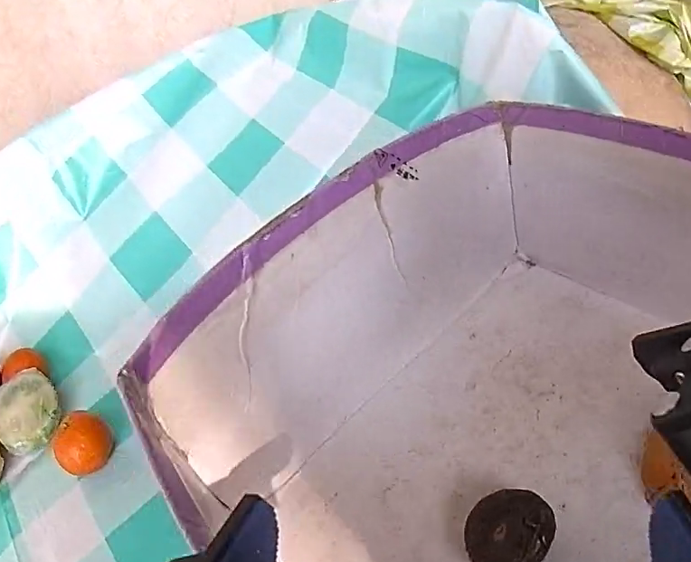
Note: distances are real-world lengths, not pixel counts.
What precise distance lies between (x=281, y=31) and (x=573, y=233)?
1.094ft

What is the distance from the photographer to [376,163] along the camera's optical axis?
0.883 ft

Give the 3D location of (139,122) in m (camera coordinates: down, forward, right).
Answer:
(-0.147, 0.478, -0.193)

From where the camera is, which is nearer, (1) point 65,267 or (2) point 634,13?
(1) point 65,267

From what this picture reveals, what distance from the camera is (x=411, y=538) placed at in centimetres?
22.7

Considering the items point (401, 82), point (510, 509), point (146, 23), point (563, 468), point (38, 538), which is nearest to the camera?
point (510, 509)

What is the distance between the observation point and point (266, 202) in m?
0.421

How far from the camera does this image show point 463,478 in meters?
0.244

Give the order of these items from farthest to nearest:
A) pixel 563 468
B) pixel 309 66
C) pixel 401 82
pixel 309 66
pixel 401 82
pixel 563 468

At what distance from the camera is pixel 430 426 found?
0.271 metres

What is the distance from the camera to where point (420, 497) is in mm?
242

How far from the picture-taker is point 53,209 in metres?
0.458

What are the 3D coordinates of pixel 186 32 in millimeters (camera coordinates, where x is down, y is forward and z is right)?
(-355, 722, -239)

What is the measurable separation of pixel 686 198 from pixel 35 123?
3.164 feet

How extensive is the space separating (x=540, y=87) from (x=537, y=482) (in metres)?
0.217

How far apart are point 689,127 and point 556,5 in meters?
0.296

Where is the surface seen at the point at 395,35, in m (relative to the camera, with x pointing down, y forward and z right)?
(-0.172, 0.364, 0.028)

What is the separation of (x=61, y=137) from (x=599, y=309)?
46.3 cm

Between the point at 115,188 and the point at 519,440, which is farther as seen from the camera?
the point at 115,188

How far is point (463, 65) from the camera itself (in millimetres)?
337

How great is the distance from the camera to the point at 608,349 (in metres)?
0.278

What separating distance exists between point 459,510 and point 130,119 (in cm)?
43.3

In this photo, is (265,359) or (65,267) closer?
(265,359)
